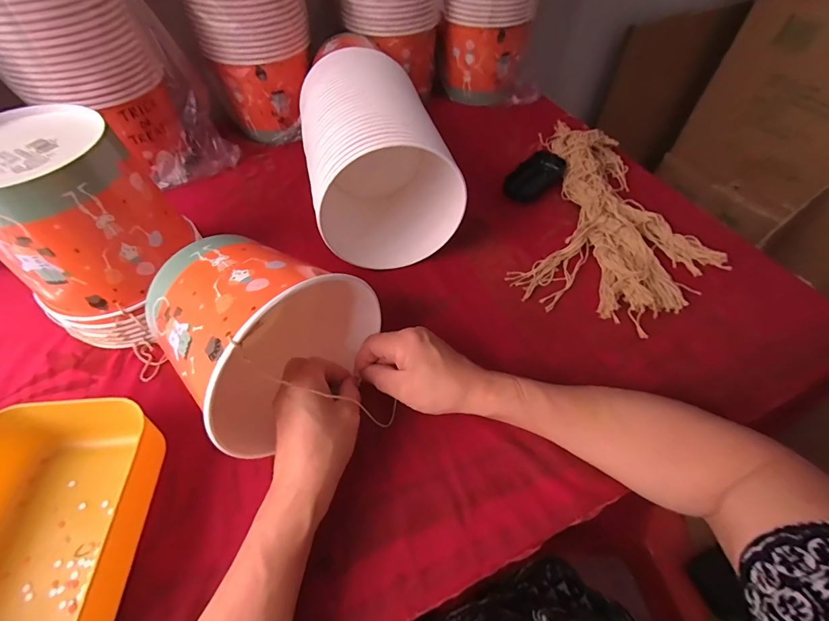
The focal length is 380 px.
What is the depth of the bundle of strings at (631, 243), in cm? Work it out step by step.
Edge pixels: (546, 139), (698, 294)
Physical span ≈ 29.4 cm
Apparent span = sqrt((698 - 546)^2 + (294 - 139)^2) = 217 px
Depth = focal length * physical span / apparent span = 380 * 29.4 / 217 = 51.5 cm
